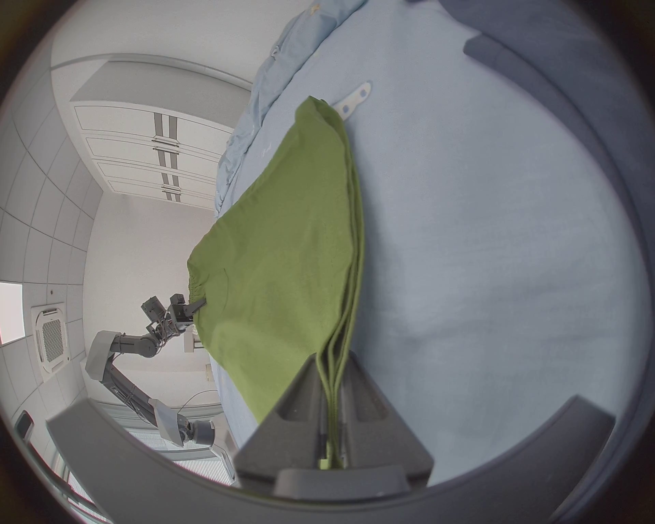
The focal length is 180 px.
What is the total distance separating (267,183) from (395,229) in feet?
0.49

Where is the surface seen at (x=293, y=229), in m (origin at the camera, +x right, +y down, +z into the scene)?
(-0.026, -0.026, 0.136)

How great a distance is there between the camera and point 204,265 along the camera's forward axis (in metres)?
0.30

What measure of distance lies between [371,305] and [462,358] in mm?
45

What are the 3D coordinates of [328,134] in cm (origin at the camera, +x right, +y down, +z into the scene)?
(0.1, -8.7, 10.4)

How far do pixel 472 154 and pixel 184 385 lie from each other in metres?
4.08

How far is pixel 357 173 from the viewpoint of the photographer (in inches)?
3.72

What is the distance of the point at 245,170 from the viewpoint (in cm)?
43.7

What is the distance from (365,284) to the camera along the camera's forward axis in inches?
3.39

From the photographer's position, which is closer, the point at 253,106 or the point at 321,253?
the point at 321,253

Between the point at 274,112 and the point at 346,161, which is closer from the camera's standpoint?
the point at 346,161

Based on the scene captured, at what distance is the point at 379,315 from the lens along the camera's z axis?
77mm

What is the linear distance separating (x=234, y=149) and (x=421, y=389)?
0.83 meters

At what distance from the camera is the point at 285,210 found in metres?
0.15

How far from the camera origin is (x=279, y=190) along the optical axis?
0.523 ft

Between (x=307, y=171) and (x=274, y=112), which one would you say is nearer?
(x=307, y=171)

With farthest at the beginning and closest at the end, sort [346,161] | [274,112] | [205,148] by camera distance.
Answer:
1. [205,148]
2. [274,112]
3. [346,161]

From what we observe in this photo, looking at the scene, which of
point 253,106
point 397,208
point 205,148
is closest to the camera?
point 397,208

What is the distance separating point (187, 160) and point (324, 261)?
1.86 meters

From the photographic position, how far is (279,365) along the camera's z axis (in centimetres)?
12.4

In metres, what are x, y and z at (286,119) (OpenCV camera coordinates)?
(-0.064, -0.231, 0.233)

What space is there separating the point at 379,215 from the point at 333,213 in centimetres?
2.8

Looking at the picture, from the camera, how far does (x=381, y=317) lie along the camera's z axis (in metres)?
0.08
